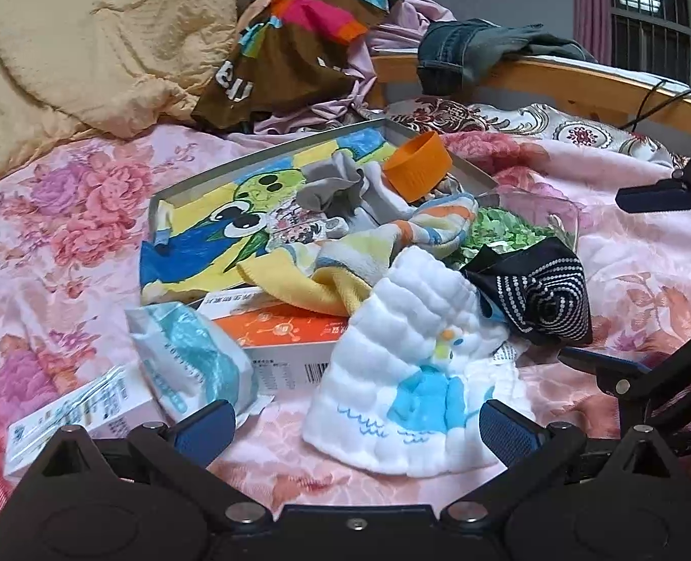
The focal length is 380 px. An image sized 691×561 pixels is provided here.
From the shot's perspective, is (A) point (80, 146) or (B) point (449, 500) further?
(A) point (80, 146)

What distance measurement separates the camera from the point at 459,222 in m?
0.24

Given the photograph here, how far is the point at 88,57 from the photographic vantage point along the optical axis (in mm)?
655

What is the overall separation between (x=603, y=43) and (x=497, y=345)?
2882mm

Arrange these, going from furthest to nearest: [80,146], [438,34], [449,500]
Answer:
[80,146] > [438,34] > [449,500]

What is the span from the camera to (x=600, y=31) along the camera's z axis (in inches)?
69.14

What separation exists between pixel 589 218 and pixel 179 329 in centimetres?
37.3

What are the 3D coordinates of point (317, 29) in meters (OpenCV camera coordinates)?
(-0.057, -0.481, 0.607)

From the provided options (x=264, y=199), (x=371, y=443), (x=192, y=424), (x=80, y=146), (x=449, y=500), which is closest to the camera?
(x=192, y=424)

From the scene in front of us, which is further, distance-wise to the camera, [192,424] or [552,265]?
[552,265]

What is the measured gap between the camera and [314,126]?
648 millimetres

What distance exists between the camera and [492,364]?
8.33 inches

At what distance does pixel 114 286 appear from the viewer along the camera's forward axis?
372mm

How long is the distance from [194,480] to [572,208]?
1.086ft

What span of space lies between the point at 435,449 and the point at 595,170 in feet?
1.24

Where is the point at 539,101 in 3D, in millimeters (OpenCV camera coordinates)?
(304, -293, 501)

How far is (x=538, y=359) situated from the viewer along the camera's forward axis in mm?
225

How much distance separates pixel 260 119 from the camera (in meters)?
0.67

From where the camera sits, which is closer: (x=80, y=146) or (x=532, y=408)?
(x=532, y=408)

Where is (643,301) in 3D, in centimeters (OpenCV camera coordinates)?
(23.0, 1.1, 22.8)

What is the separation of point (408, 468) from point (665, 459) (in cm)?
12.3

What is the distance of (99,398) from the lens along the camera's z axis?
0.18 m

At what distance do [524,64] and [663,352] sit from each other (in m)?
0.49
